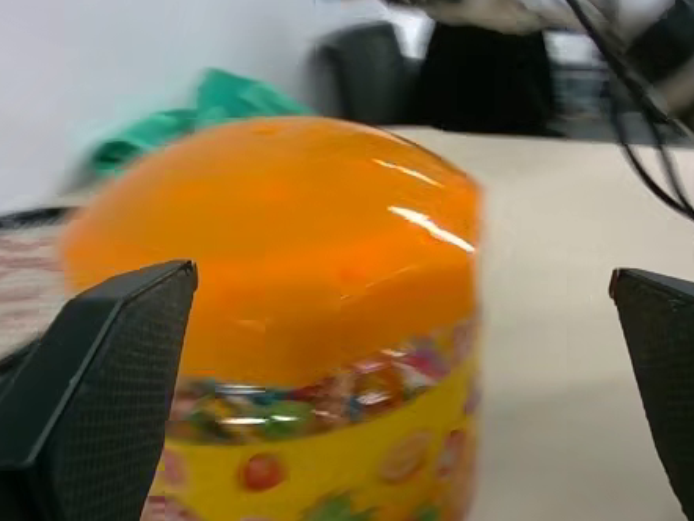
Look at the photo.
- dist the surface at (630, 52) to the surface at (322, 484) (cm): 28.4
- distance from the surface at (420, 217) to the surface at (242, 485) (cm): 8.6
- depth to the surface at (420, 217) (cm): 16.4
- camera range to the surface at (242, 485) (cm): 16.7
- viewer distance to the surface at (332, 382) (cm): 15.6
